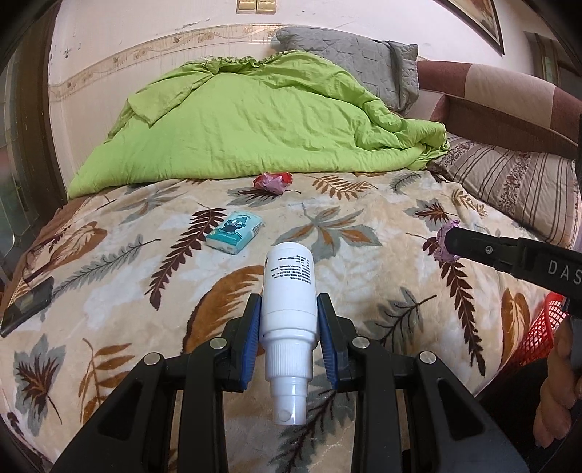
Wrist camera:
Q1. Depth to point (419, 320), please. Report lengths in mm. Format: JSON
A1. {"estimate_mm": 193}

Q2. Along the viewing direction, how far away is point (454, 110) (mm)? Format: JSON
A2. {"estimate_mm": 678}

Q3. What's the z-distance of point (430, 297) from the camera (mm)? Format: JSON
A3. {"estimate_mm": 215}

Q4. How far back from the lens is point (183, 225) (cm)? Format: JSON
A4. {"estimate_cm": 33.0}

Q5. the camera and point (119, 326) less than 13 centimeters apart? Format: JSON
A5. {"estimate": false}

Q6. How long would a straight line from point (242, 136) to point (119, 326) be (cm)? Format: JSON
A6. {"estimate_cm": 52.5}

